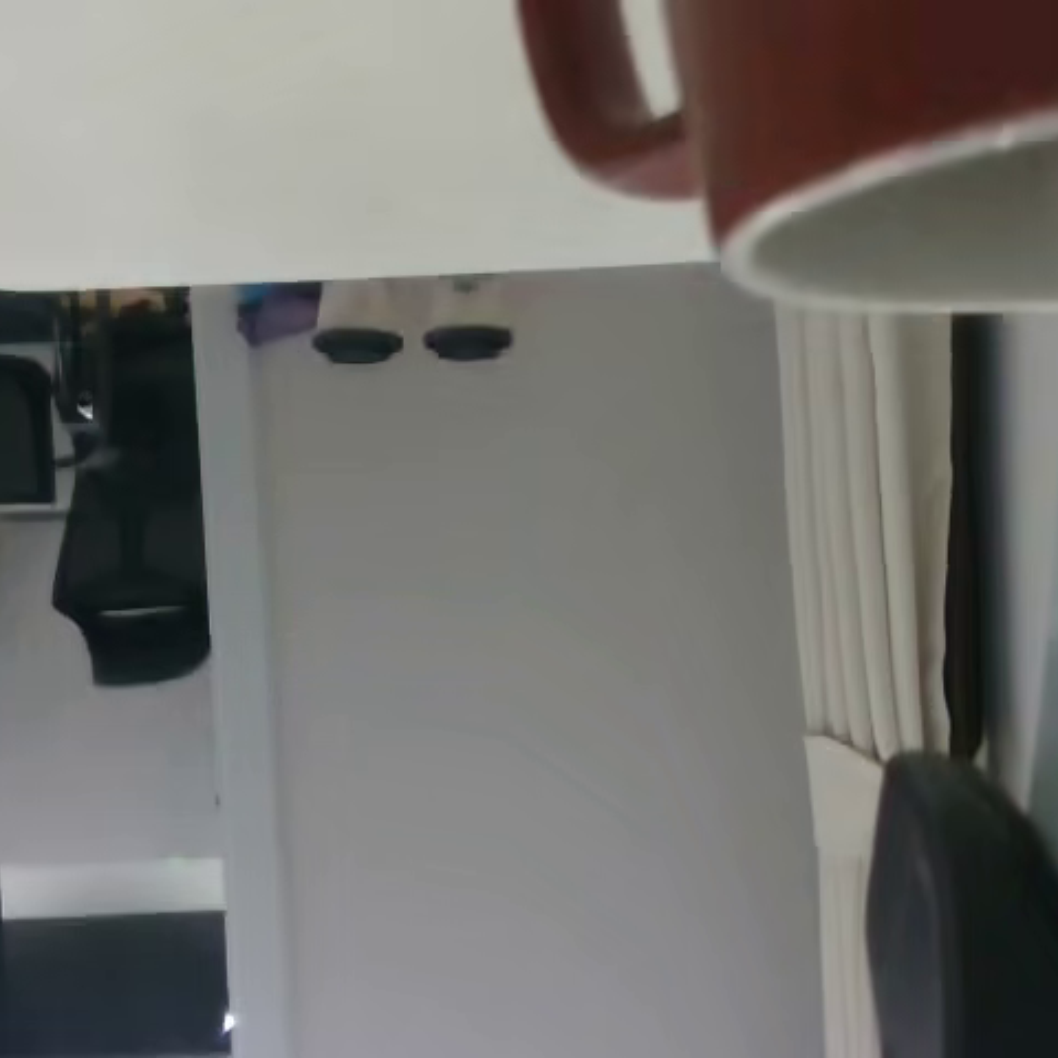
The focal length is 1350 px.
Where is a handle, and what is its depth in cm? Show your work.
Pixel: (629, 148)
Opposite edges: (551, 129), (638, 80)
Apparent size = √((638 - 551)² + (129 - 80)²) = 100 px
Physical size ≈ 1.2 cm
Distance from the camera = focal length · physical size / apparent size = 1350 · 1.2 / 100 = 16.2 cm
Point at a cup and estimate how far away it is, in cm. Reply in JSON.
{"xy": [884, 214], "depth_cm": 12.7}
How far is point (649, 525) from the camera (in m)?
1.39
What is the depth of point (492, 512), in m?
1.42
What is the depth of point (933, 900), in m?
0.10
